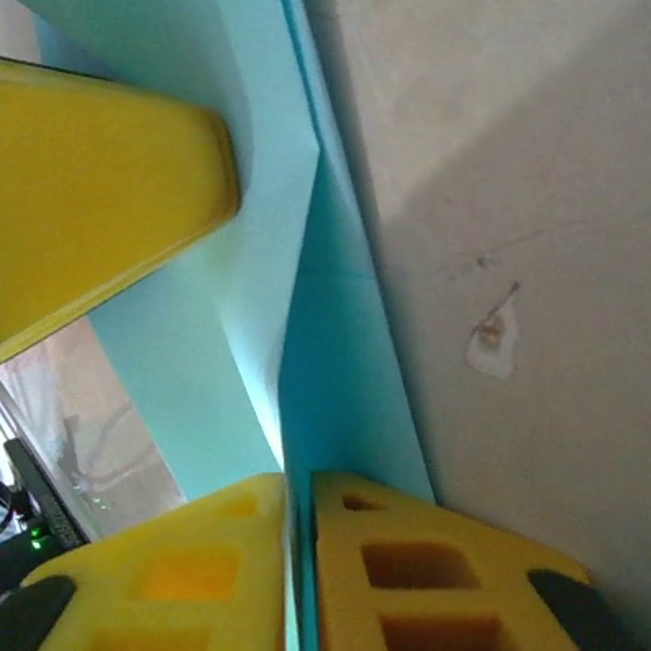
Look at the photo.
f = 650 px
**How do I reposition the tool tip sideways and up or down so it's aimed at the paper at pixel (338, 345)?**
right 0.2 inches and up 1.1 inches

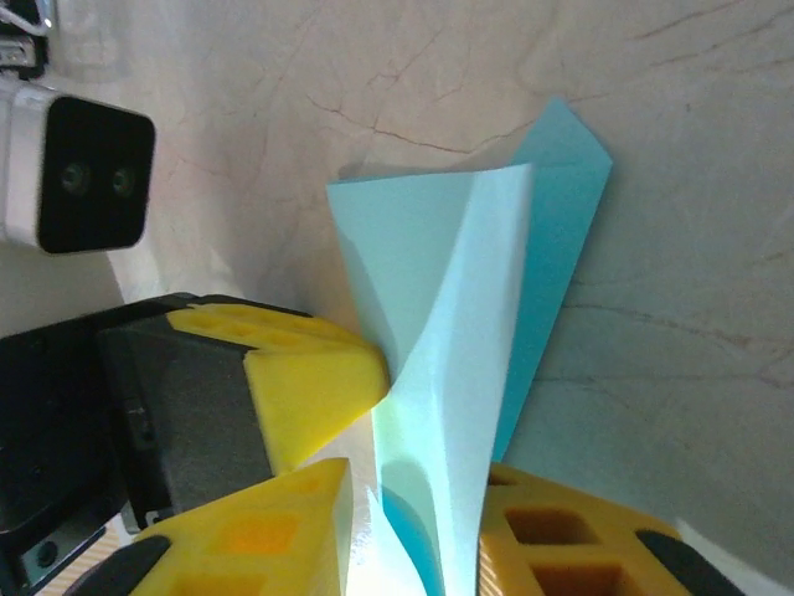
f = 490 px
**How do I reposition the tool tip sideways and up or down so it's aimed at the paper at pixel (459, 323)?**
right 0.6 inches and up 0.7 inches

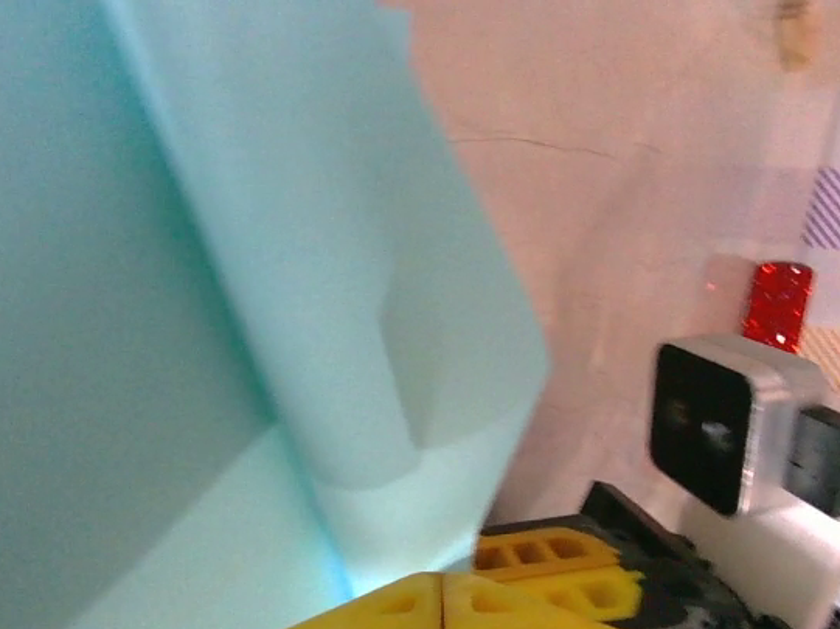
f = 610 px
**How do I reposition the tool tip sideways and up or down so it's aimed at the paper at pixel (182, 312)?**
left 1.6 inches and up 1.5 inches

